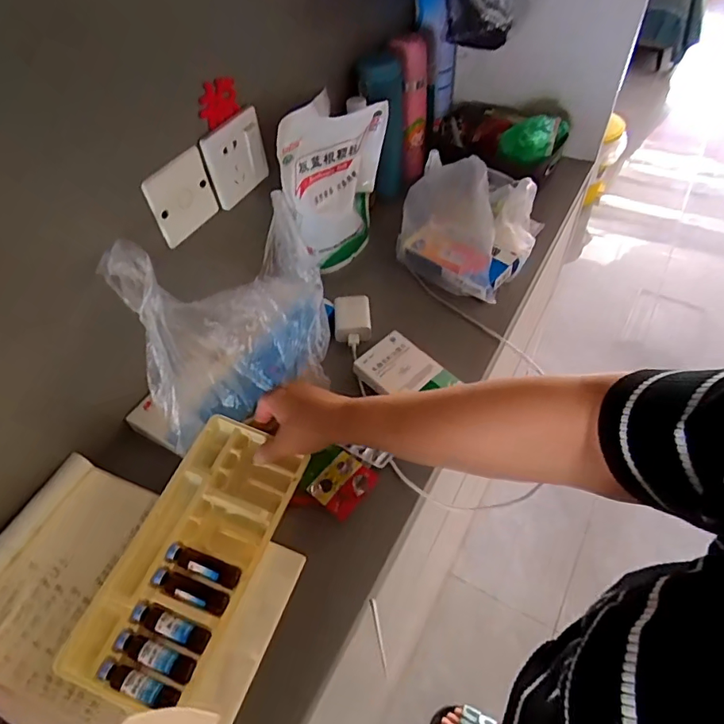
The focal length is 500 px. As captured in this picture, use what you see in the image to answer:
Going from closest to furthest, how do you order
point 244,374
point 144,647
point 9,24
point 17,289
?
point 144,647 < point 17,289 < point 244,374 < point 9,24

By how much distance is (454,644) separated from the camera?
1222 millimetres

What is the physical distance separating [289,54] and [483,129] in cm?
30.3

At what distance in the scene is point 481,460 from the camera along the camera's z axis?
41.0 centimetres

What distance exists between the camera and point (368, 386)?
58.5 cm

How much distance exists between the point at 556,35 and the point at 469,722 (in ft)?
4.185

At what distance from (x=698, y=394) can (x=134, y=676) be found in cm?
45.4

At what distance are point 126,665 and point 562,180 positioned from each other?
0.824 meters

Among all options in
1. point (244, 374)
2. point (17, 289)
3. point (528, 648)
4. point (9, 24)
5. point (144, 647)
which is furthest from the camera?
point (528, 648)

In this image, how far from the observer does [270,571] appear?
1.509 feet

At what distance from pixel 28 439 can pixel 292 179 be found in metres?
0.406

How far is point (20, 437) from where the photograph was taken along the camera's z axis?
48.0cm

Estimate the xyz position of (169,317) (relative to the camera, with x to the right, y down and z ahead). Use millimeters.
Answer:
(-197, -45, 512)

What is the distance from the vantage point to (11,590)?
45.0cm

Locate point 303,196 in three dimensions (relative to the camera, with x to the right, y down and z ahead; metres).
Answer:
(-0.074, -0.211, 0.639)

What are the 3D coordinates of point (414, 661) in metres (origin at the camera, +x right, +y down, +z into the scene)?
(0.127, 0.721, 1.205)

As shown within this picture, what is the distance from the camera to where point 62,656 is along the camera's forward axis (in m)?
0.407

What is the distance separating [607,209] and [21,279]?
2.708 metres

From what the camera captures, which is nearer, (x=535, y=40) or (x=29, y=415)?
(x=29, y=415)

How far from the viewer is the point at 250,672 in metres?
0.414

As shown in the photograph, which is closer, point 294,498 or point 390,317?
point 294,498

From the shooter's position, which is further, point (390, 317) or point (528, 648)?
point (528, 648)

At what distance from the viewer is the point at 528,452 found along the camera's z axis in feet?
1.282
